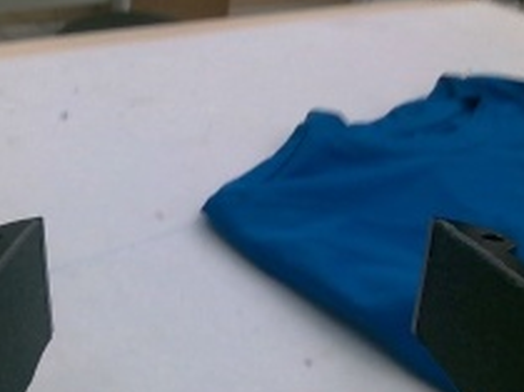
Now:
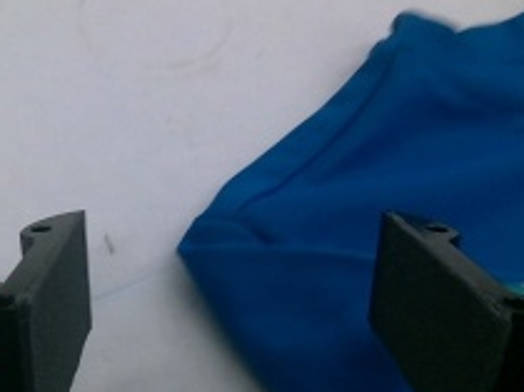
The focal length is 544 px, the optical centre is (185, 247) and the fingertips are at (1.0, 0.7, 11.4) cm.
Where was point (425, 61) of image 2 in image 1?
[327, 130]
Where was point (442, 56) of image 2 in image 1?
[338, 129]
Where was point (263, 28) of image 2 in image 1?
[231, 124]
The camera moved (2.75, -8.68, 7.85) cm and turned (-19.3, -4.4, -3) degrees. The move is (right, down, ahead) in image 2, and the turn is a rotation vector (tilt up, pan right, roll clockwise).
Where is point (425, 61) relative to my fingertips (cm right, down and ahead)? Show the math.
Same point in image 1: (327, 130)
Lens distortion: small
Without the rotation = (327, 130) rotated by (19.3, 4.4, 3) degrees = (410, -81)
Shift in y = -81 − 61 = -142 px
Pixels from centre = -81 − 247 = -328 px
Depth = (focal length × move down − pixels from centre × move ahead) / shift = (544 × (-8.68) − (-328) × 7.85) / (-142) = (-4721.92 − (-2574.8)) / (-142) = -2147.12 / (-142) = 15.1 cm
Right of the camera = (x − centre x) × depth / focal length = (425 − 185) × 15.1 / 544 = 6.7 cm
Down from the camera = (y − centre y) × depth / focal length = (61 − 247) × 15.1 / 544 = -5.2 cm
Offset = (right, down, depth) − fingertips = (6.7, -5.2, 15.1) − (1.0, 0.7, 11.4) = (5.7, -5.9, 3.7) cm
Between the fingers? no
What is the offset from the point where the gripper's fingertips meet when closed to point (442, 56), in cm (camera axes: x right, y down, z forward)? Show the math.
Same point in image 1: (338, 129)
Lens distortion: small
Without the rotation = (338, 129) rotated by (19.3, 4.4, 3) degrees = (423, -82)
Shift in y = -82 − 56 = -138 px
Pixels from centre = -82 − 247 = -329 px
Depth = (focal length × move down − pixels from centre × move ahead) / shift = (544 × (-8.68) − (-329) × 7.85) / (-138) = (-4721.92 − (-2582.65)) / (-138) = -2139.27 / (-138) = 15.5 cm
Right of the camera = (x − centre x) × depth / focal length = (442 − 185) × 15.5 / 544 = 7.3 cm
Down from the camera = (y − centre y) × depth / focal length = (56 − 247) × 15.5 / 544 = -5.4 cm
Offset = (right, down, depth) − fingertips = (7.3, -5.4, 15.5) − (1.0, 0.7, 11.4) = (6.3, -6.1, 4.1) cm
Between the fingers? no
